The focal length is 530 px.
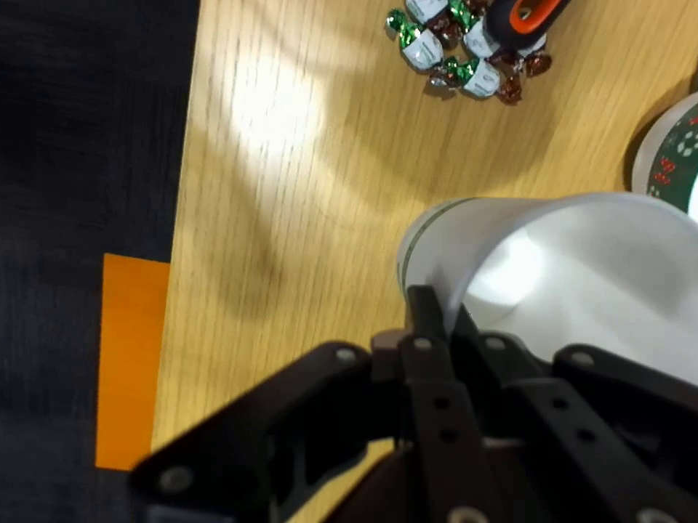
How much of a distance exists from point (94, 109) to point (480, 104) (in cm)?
95.1

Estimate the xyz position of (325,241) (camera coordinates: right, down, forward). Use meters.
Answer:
(-0.018, -0.015, 0.399)

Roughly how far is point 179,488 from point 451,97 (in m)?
0.333

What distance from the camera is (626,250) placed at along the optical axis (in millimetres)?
191

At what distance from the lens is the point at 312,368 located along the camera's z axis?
11.5 cm

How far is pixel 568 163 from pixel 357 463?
33.0 centimetres

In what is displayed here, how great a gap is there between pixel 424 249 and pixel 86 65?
106.9cm

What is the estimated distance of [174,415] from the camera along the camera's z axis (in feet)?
1.481

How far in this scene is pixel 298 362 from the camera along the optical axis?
0.118 metres

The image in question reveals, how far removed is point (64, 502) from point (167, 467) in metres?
1.672

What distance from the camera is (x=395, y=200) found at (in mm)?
391

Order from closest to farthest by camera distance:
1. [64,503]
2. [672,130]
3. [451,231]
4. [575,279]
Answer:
[451,231], [575,279], [672,130], [64,503]

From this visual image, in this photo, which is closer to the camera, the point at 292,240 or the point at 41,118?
the point at 292,240

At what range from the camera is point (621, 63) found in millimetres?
366

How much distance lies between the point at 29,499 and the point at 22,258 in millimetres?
719

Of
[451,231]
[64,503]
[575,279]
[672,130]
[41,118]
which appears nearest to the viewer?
[451,231]

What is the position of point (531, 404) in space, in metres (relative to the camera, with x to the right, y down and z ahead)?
(0.033, 0.026, 0.098)

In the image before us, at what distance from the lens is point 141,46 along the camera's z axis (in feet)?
3.401

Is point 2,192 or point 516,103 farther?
point 2,192

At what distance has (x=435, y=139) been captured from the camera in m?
0.376

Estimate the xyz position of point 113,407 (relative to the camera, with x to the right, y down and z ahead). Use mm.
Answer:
(-597, 371, 1328)

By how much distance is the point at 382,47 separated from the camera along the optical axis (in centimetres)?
35.0

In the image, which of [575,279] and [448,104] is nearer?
[575,279]
